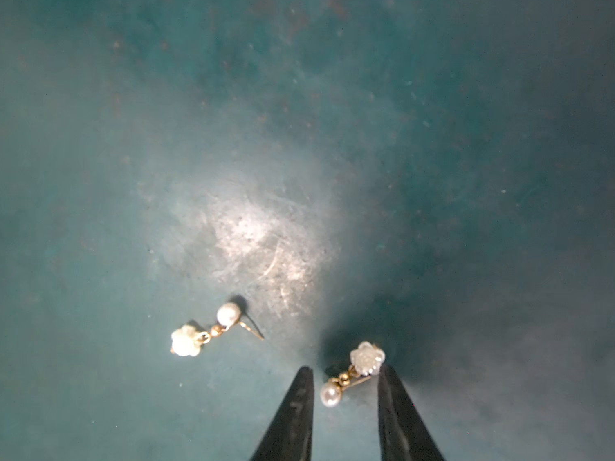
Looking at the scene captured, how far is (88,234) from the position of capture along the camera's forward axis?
0.396 ft

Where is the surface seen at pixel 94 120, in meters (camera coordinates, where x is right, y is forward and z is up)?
(-0.079, 0.110, 0.038)

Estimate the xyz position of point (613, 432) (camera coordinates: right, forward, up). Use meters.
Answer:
(0.114, 0.091, -0.070)

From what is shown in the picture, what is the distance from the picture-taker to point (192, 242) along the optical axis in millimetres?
112

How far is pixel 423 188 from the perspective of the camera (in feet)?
0.29

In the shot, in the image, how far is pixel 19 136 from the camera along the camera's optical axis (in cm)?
11.8

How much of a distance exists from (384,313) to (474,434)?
0.06 meters

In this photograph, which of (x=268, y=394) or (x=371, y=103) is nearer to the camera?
(x=371, y=103)

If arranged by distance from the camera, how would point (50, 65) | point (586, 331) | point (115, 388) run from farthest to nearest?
point (115, 388), point (50, 65), point (586, 331)

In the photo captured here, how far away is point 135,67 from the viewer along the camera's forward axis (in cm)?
10.3

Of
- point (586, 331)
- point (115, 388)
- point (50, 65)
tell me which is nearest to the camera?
point (586, 331)

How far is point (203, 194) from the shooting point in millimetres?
107

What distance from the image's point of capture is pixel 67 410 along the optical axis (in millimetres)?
142

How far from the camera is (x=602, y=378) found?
8.9 centimetres

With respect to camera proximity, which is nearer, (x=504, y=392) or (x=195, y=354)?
(x=504, y=392)

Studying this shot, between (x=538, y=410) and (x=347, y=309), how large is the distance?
0.08m

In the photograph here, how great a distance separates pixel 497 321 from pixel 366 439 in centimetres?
7.0

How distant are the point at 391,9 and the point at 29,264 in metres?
0.17

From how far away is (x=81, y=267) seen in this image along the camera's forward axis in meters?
0.12

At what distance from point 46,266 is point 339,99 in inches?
5.42

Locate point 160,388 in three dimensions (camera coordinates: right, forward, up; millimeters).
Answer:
(-65, 129, -66)

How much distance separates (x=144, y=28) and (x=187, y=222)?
0.06 metres

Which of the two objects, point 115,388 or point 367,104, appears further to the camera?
point 115,388
